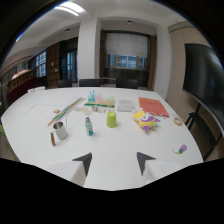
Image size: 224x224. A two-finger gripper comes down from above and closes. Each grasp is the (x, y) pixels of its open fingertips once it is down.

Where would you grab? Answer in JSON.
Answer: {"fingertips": [[49, 135], [55, 139]]}

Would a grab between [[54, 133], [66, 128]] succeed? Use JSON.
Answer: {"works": true}

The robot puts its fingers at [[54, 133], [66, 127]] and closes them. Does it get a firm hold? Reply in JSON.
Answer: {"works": true}

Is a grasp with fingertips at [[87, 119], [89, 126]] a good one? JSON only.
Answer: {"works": true}

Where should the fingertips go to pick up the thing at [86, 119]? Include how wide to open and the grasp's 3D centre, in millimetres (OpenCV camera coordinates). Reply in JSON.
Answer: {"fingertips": [[83, 121], [93, 124]], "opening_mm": 67, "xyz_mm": [-133, 58, 480]}

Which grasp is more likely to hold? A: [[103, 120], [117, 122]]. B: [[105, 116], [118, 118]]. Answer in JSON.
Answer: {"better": "B", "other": "slips"}

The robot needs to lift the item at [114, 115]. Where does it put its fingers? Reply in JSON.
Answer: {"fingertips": [[105, 117], [117, 118]]}

